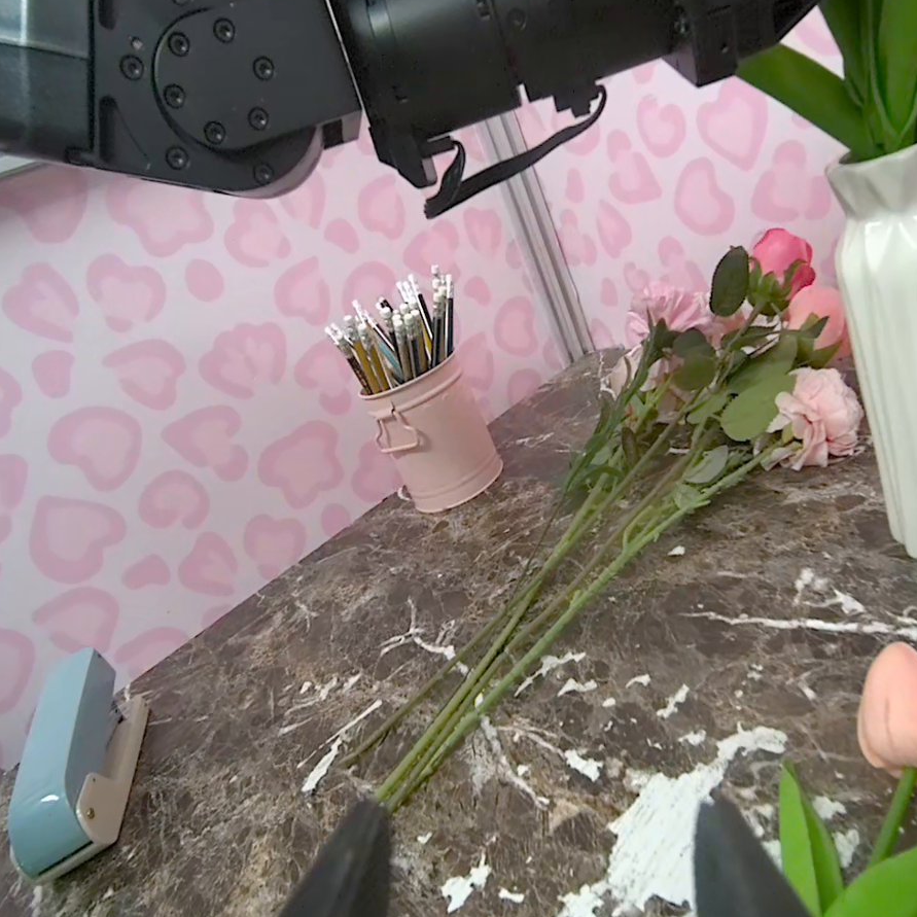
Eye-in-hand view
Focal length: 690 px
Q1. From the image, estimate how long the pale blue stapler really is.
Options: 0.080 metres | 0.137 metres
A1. 0.137 metres

